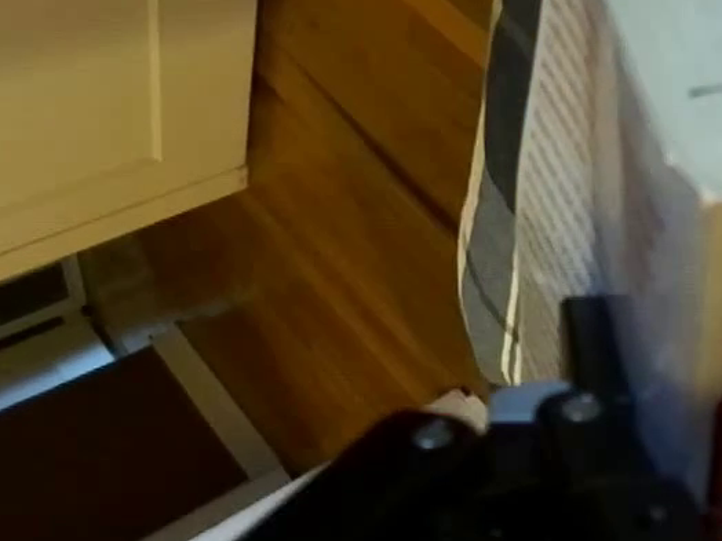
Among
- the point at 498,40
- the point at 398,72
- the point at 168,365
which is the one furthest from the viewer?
the point at 168,365

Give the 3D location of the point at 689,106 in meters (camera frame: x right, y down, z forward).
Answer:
(0.036, -0.018, 0.108)

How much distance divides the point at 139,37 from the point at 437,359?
2.750 feet

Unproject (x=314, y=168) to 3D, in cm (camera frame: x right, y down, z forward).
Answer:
(-9.3, -21.6, 217.8)

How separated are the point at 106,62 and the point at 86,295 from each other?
2.57 metres

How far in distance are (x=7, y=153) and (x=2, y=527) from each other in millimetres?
1504

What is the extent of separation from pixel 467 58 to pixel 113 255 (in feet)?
8.17

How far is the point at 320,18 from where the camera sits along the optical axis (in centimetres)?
190.5

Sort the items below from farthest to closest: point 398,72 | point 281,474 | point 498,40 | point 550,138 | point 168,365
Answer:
point 168,365, point 281,474, point 398,72, point 498,40, point 550,138

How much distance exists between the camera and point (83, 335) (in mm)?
4347

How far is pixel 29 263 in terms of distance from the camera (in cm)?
224.6

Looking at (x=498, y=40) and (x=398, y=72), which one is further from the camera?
(x=398, y=72)

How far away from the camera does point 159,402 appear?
339.2 cm

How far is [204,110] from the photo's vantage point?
2.19 meters

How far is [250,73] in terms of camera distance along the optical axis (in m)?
2.19

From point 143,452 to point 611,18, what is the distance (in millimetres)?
3260

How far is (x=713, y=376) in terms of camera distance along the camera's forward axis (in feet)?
0.38

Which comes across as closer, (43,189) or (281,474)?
(43,189)

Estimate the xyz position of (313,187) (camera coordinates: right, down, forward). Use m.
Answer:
(-0.098, -0.179, 2.227)

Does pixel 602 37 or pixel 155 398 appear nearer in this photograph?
pixel 602 37

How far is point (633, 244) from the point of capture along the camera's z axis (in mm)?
129

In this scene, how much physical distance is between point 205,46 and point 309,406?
1104 mm

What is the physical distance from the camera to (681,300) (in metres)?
0.11
